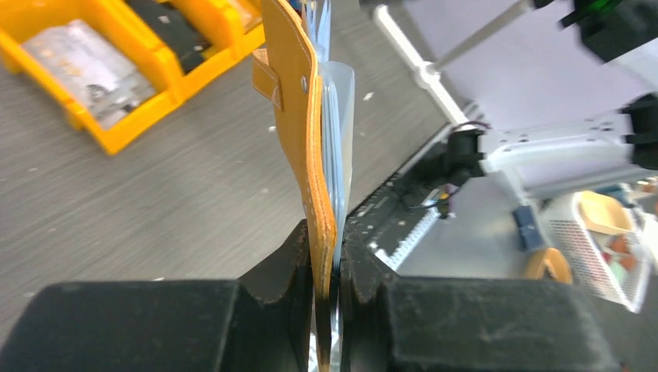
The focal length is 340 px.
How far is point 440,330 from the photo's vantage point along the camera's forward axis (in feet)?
0.100

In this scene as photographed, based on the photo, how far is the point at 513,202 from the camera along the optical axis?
2.792ft

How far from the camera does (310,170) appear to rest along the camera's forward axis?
4.29 inches

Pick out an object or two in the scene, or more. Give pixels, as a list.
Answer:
- open orange card holder (299, 116)

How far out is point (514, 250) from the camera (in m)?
0.804

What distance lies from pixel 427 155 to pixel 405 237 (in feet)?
0.624

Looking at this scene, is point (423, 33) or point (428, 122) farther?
point (423, 33)

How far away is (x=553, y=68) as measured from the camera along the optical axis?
2.312 feet

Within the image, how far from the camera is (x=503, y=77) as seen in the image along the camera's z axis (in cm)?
77.9

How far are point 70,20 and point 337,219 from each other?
49.0 centimetres

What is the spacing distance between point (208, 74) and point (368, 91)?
0.328 m

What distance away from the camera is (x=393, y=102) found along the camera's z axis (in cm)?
71.0

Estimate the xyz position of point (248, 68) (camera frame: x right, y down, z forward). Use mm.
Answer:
(-132, -196, 549)

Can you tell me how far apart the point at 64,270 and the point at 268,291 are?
0.415 meters

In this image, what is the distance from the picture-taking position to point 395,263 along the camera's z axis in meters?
0.607

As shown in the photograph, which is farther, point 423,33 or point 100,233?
point 423,33

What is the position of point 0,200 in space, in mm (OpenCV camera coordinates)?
(-351, 13, 355)

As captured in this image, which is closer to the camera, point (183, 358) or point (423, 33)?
point (183, 358)
